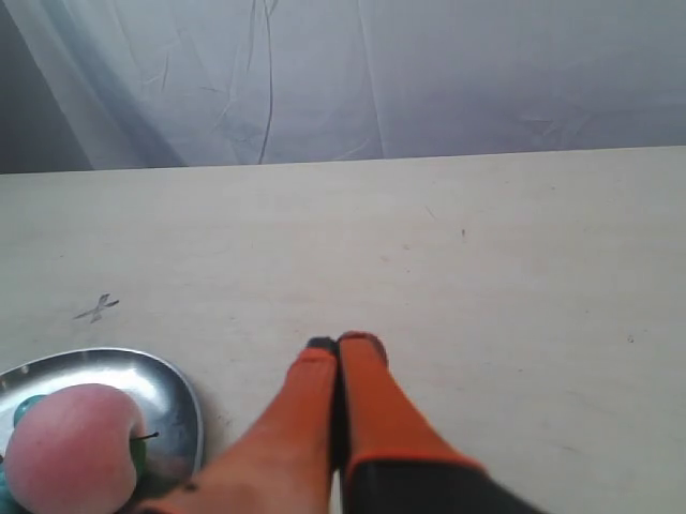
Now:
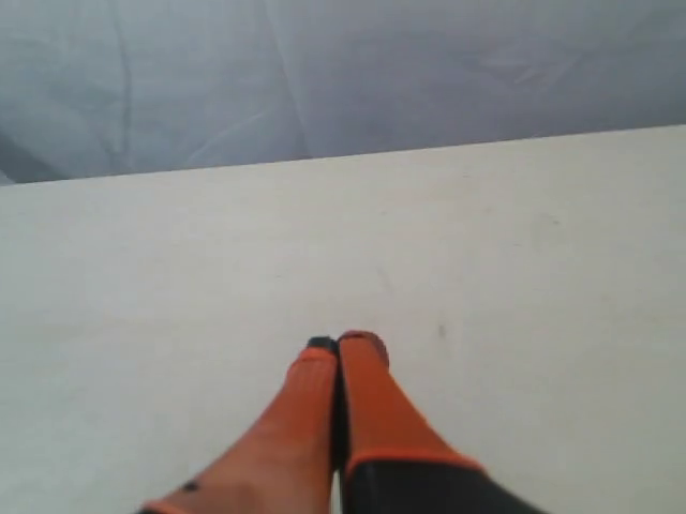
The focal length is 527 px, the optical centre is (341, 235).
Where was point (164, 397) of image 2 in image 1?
[268, 255]
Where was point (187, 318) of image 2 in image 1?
[288, 225]
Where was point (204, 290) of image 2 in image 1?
[301, 214]
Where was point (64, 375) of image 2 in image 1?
[206, 245]
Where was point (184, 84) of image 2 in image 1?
[307, 123]
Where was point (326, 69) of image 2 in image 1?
[406, 115]
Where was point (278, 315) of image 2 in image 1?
[348, 225]
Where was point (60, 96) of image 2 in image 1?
[222, 129]
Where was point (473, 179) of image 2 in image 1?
[497, 170]
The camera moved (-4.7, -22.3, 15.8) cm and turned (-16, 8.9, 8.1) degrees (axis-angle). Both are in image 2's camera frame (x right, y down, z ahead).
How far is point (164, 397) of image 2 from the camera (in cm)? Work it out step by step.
Same point in image 1: (268, 255)
Lens distortion: small
Corrected for the turn = (268, 255) rotated by (16, -8.9, -8.1) degrees = (172, 121)
Shift in y = 121 - 397 = -276 px
Pixels from centre = 121 - 235 = -114 px
Depth = (focal length * move down - pixels from centre * move ahead) / shift = (527 * (-22.3) - (-114) * 15.8) / (-276) = (-11752.1 - (-1801.2)) / (-276) = -9950.9 / (-276) = 36.1 cm
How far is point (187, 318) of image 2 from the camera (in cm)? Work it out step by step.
Same point in image 1: (288, 225)
Lens distortion: small
Corrected for the turn = (288, 225) rotated by (16, -8.9, -8.1) degrees = (187, 85)
Shift in y = 85 - 318 = -233 px
Pixels from centre = 85 - 235 = -150 px
Depth = (focal length * move down - pixels from centre * move ahead) / shift = (527 * (-22.3) - (-150) * 15.8) / (-233) = (-11752.1 - (-2370)) / (-233) = -9382.1 / (-233) = 40.3 cm
